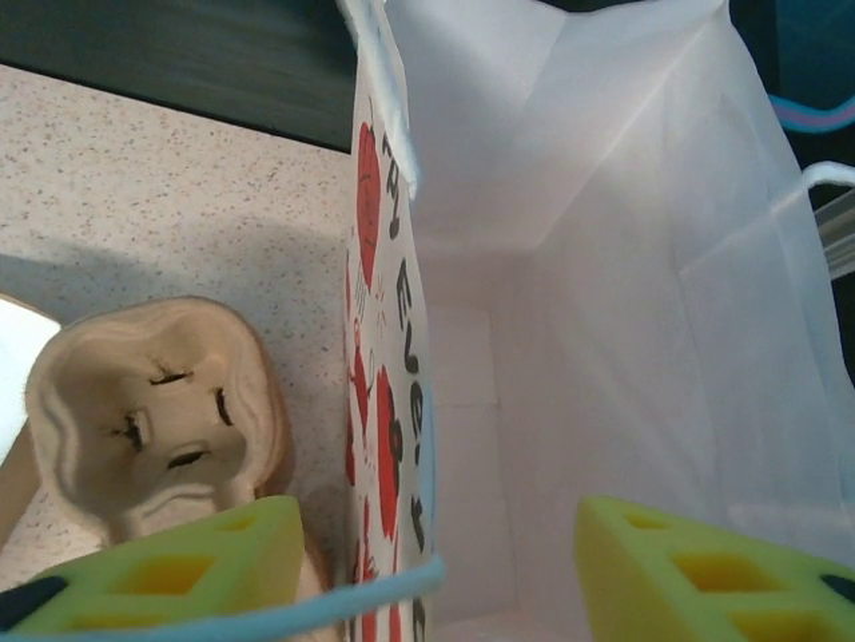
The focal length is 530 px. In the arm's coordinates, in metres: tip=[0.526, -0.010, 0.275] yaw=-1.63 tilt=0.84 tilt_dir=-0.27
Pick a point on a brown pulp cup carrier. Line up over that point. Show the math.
Brown pulp cup carrier: pixel (155, 404)
Spot straight below the gripper: (416, 521)
Gap right in the picture ≈ -0.108 m
Gap up in the picture ≈ 0.059 m
Picture right, in the arm's axes = (cos(yaw), sin(yaw)) = (cos(-1.63), sin(-1.63)) = (-0.059, -0.998)
Picture up, in the arm's axes = (-sin(yaw), cos(yaw)) = (0.998, -0.059)
Move = gap right · picture right + gap up · picture up = -0.108 · (-0.059, -0.998) + 0.059 · (0.998, -0.059) = (0.065, 0.104) m
Target = tip + move = (0.526, -0.010) + (0.065, 0.104) = (0.591, 0.094) m
Distance to move = √(0.065² + 0.104²) = 0.123 m
Already lined up (within 0.02 m)? 0.123 ≥ 0.02, so no
